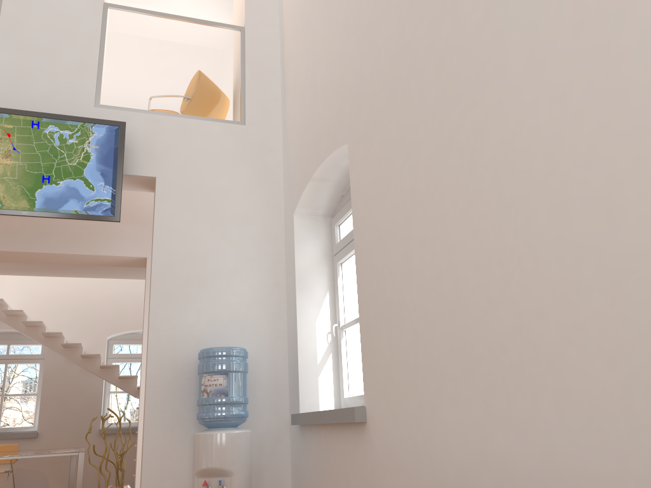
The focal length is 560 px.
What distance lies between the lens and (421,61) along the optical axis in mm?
2691

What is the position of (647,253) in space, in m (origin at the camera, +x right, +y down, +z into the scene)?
(0.82, 0.03, 1.44)

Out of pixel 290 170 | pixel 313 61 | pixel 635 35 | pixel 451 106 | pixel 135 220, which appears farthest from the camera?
pixel 135 220

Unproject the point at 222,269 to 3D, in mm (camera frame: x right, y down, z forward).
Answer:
(-872, 212, 4756)

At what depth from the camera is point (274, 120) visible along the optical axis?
5.36m

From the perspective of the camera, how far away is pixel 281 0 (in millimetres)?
5682

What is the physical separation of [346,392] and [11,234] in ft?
15.2

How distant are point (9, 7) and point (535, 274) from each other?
16.5 feet

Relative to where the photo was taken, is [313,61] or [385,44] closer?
[385,44]

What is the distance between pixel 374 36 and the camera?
3.28 meters

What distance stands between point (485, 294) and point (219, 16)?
734 centimetres

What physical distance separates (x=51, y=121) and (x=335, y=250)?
247 centimetres

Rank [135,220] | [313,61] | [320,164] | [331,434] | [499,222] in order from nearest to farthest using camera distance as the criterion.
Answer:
[499,222], [331,434], [320,164], [313,61], [135,220]

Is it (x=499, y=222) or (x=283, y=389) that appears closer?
(x=499, y=222)

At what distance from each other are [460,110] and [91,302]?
953 centimetres

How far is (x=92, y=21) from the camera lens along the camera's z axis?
506 centimetres

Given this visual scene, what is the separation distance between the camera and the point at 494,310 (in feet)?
6.70

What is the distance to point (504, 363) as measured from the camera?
77.6 inches

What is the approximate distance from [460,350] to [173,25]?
4.44 m

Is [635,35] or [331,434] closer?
[635,35]

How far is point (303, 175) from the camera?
14.9ft

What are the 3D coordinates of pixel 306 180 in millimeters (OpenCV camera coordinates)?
(-148, -505, 4457)

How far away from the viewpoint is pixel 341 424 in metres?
3.45
